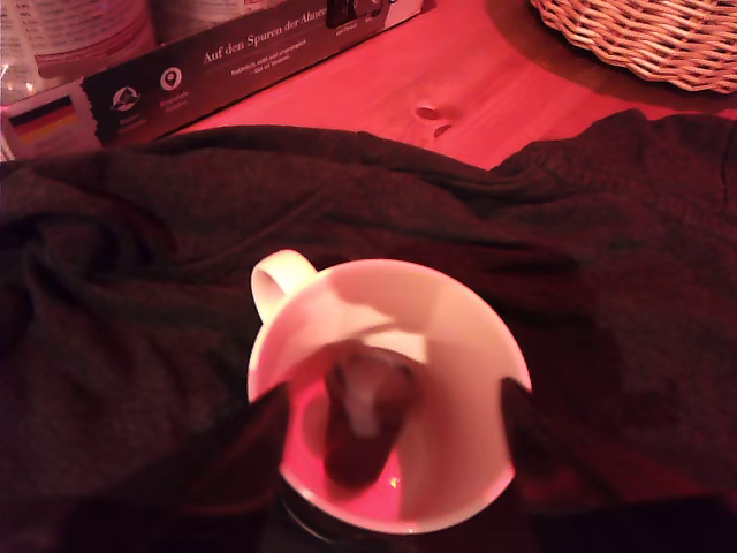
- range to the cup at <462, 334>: 6.8 in
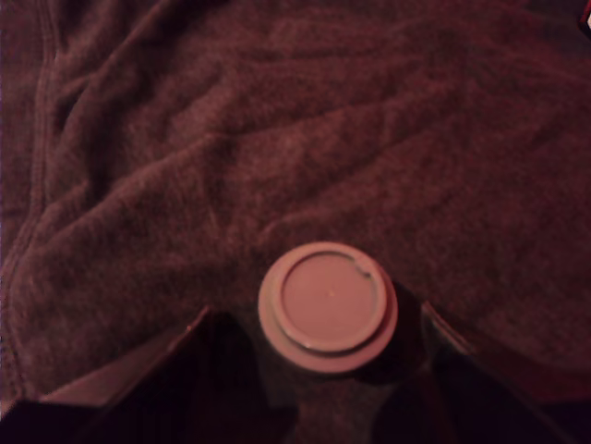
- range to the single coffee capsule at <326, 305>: 4.1 in
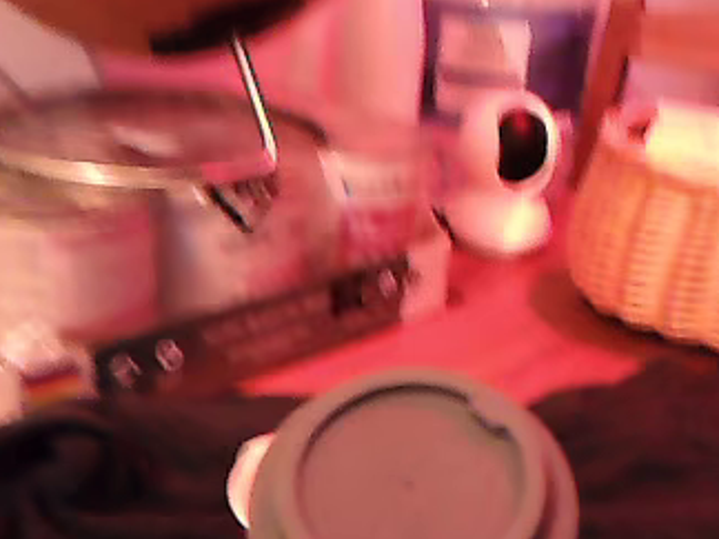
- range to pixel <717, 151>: 24.6 in
